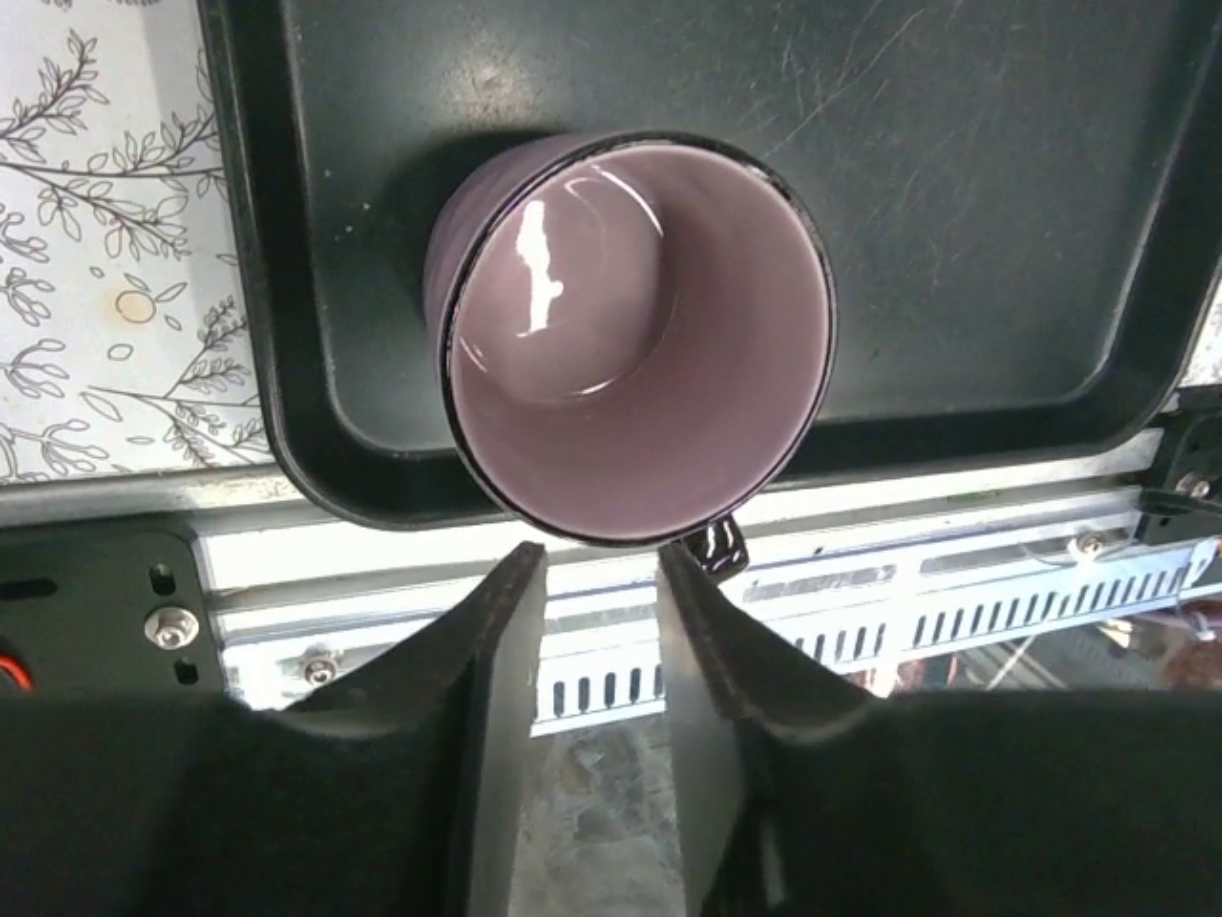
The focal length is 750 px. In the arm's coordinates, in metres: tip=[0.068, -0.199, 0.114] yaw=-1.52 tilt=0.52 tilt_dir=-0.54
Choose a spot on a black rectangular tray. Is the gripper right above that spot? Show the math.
Black rectangular tray: pixel (955, 230)
Spot straight below the gripper: (563, 502)
Offset right in the image ≈ 0.166 m
Offset up in the image ≈ 0.045 m
Image right, in the arm's axes = (cos(yaw), sin(yaw)) = (cos(-1.52), sin(-1.52)) = (0.051, -0.999)
Image up, in the arm's axes = (-sin(yaw), cos(yaw)) = (0.999, 0.051)
Move = offset right × image right + offset up × image up = 0.166 × (0.051, -0.999) + 0.045 × (0.999, 0.051) = (0.053, -0.164) m
Target = tip + move = (0.068, -0.199) + (0.053, -0.164) = (0.121, -0.363) m
Distance to move = √(0.053² + (-0.164)²) = 0.172 m
Lined up (within 0.02 m)? 0.172 ≥ 0.02, so no
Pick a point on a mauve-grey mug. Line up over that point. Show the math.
Mauve-grey mug: pixel (640, 363)
Spot straight below the gripper: (563, 502)
Offset right in the image ≈ 0.044 m
Offset up in the image ≈ 0.008 m
Image right, in the arm's axes = (cos(yaw), sin(yaw)) = (cos(-1.52), sin(-1.52)) = (0.051, -0.999)
Image up, in the arm's axes = (-sin(yaw), cos(yaw)) = (0.999, 0.051)
Move = offset right × image right + offset up × image up = 0.044 × (0.051, -0.999) + 0.008 × (0.999, 0.051) = (0.010, -0.044) m
Target = tip + move = (0.068, -0.199) + (0.010, -0.044) = (0.078, -0.243) m
Distance to move = √(0.010² + (-0.044)²) = 0.045 m
Lined up before the move (within 0.02 m)? 0.045 ≥ 0.02, so no
